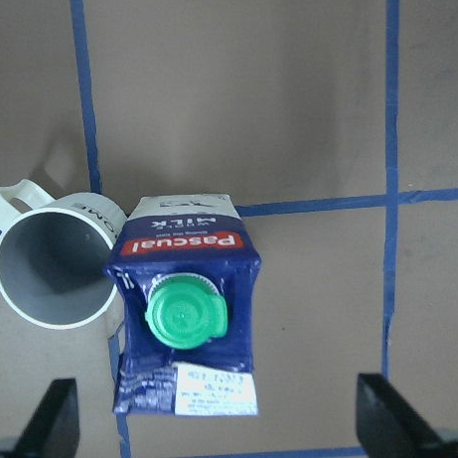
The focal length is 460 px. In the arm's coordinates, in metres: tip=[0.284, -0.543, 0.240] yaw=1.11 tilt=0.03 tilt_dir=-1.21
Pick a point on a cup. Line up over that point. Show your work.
Cup: at (53, 248)
Spot straight below the gripper: (209, 342)
Error right in the image ≈ -0.124 m
Error up in the image ≈ 0.004 m
Image right, in the arm's axes = (cos(yaw), sin(yaw)) = (cos(1.11), sin(1.11)) = (0.445, 0.896)
Image up, in the arm's axes = (-sin(yaw), cos(yaw)) = (-0.896, 0.445)
Move = error right × image right + error up × image up = -0.124 × (0.445, 0.896) + 0.004 × (-0.896, 0.445) = (-0.059, -0.109) m
Target = tip + move = (0.284, -0.543) + (-0.059, -0.109) = (0.225, -0.652) m
Length of the move = √((-0.059)² + (-0.109)²) = 0.124 m
Lined up already (within 0.02 m)? 0.124 ≥ 0.02, so no
